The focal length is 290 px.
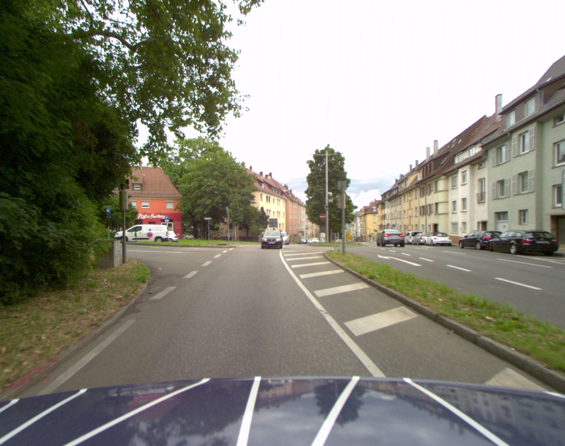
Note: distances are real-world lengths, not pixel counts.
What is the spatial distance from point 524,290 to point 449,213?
3498 cm

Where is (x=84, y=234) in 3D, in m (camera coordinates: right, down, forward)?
(-4.81, 0.28, 6.58)

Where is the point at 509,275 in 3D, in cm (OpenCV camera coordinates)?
(775, 184, 1074)

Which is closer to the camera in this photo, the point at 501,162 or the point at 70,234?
the point at 70,234

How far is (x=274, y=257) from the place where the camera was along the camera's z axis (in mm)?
17622

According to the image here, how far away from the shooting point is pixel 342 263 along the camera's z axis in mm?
13304

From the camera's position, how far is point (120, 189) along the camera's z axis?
11930 mm

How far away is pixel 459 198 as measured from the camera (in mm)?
36609

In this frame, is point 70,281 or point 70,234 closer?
point 70,234

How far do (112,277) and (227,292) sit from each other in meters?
4.38

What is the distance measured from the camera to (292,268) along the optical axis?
42.0ft

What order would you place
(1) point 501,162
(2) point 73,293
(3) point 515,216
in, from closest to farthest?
1. (2) point 73,293
2. (3) point 515,216
3. (1) point 501,162

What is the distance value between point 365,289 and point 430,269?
5.99 metres

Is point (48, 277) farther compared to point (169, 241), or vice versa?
point (169, 241)

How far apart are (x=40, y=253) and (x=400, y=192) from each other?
6431 cm

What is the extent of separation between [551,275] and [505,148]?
21430 mm

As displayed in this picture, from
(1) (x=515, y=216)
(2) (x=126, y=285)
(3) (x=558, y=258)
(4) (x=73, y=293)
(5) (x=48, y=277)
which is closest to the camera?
(5) (x=48, y=277)

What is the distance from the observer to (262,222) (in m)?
46.6

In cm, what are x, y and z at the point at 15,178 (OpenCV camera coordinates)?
(-550, -91, 551)

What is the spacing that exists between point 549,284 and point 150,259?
16444 millimetres

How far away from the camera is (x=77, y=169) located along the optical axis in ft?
20.6

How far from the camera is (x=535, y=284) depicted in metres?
9.12

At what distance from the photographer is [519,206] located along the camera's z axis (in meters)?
24.4
